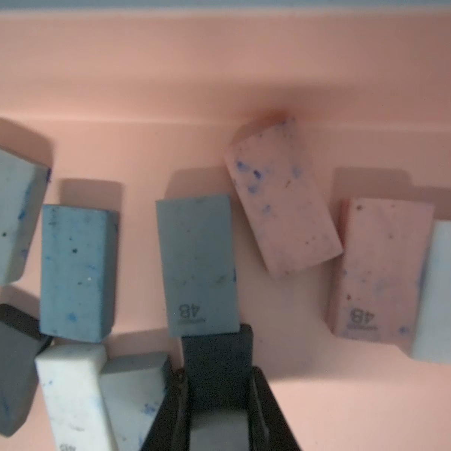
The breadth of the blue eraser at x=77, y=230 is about 2.6 cm.
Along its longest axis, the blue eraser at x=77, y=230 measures 4.4 cm.
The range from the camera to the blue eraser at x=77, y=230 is 8.7 cm.
